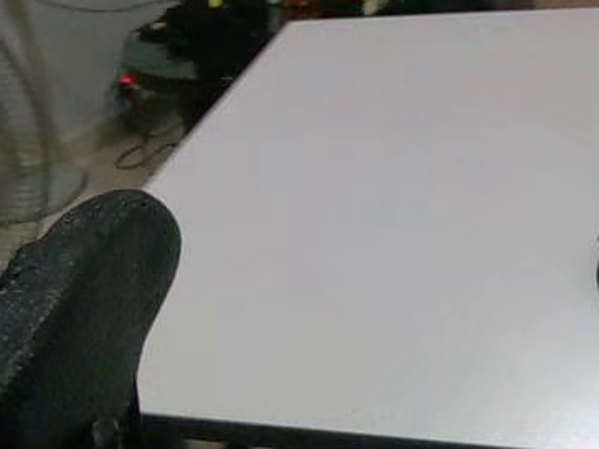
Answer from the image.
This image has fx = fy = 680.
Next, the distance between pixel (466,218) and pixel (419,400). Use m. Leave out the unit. 0.15
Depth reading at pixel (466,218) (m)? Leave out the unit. 0.45
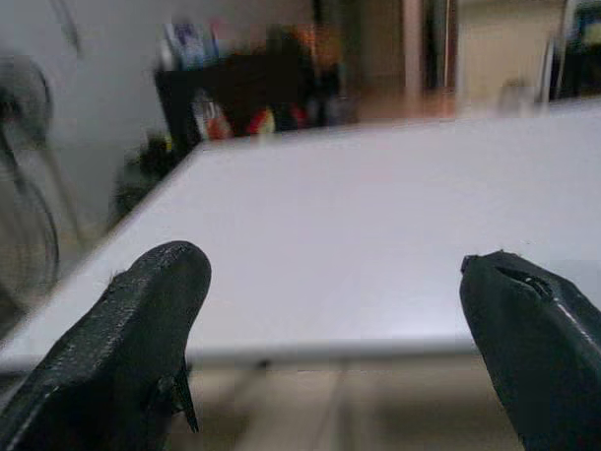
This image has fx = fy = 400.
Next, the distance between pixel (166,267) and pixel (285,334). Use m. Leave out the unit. 0.29
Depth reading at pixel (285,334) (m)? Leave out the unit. 0.36
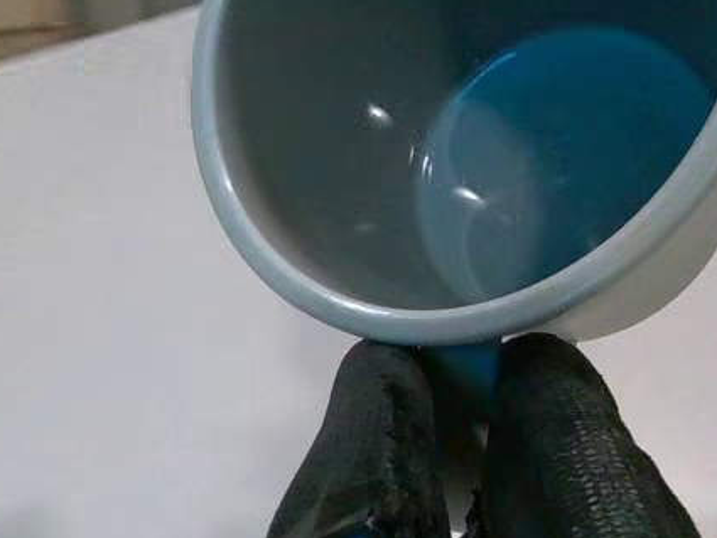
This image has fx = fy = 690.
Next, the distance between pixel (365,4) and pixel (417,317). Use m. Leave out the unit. 0.08
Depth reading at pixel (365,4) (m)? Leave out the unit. 0.13
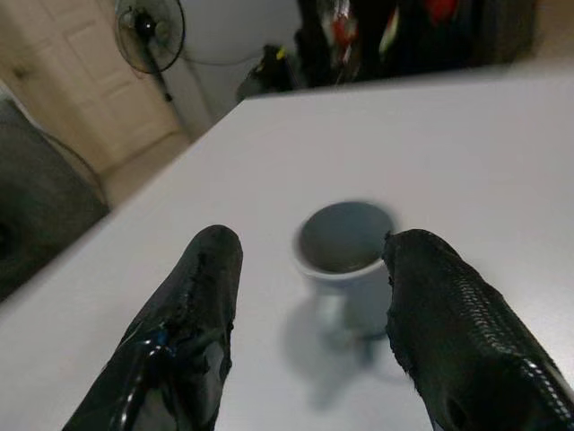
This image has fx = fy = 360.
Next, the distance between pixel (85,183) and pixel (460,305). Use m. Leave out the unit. 0.99
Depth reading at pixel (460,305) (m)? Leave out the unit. 0.07
